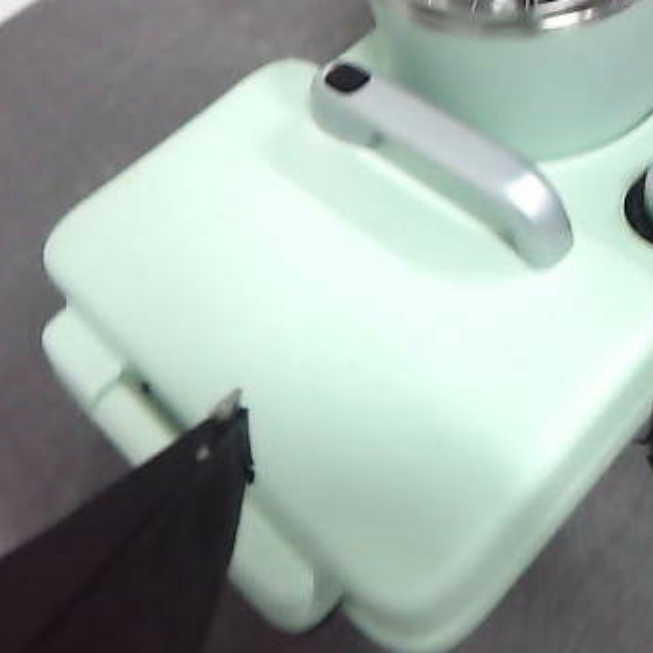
Question: I need to point straight at the pot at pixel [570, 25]. How much left/right, how much up/down?
Answer: right 50 millimeters; up 22 millimeters

Question: Determine if the end effector, advanced 200 millimeters along its pointing direction, would still be short of the pot. Answer yes or no.
Answer: yes

